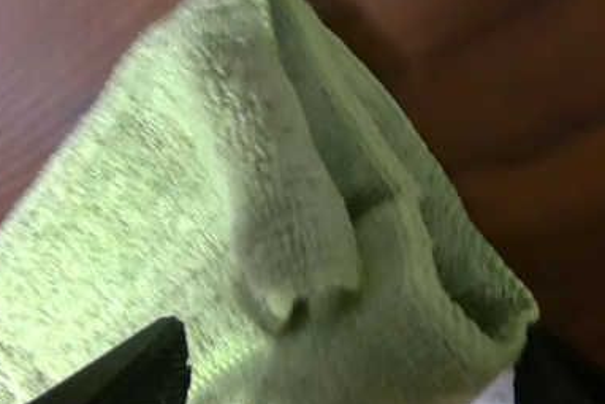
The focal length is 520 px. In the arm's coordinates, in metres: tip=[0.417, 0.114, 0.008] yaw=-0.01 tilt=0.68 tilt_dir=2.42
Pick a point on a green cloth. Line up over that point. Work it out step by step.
Green cloth: pixel (241, 208)
Going straight down, the gripper lands at: (350, 363)
Error right in the image ≈ -0.023 m
Error up in the image ≈ 0.028 m
Image right, in the arm's axes = (cos(yaw), sin(yaw)) = (cos(-0.01), sin(-0.01)) = (1.000, -0.010)
Image up, in the arm's axes = (-sin(yaw), cos(yaw)) = (0.010, 1.000)
Move = error right × image right + error up × image up = -0.023 × (1.000, -0.010) + 0.028 × (0.010, 1.000) = (-0.023, 0.028) m
New position = tip + move = (0.417, 0.114) + (-0.023, 0.028) = (0.394, 0.142) m
Distance to move = √((-0.023)² + 0.028²) = 0.036 m
Lined up before moving (within 0.02 m)? 0.036 ≥ 0.02, so no
